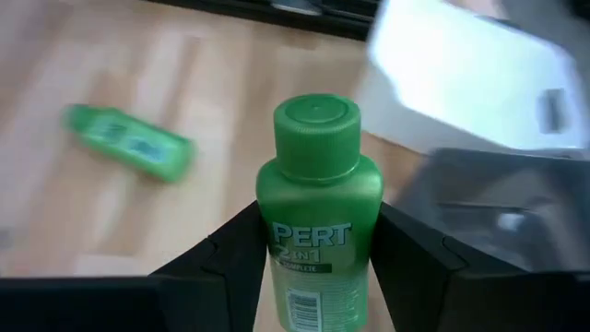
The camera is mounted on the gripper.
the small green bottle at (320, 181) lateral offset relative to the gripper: 0.3 cm to the left.
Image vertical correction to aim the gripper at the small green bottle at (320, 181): Up.
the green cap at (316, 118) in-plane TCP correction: 0.5 cm to the left and 3.9 cm up.
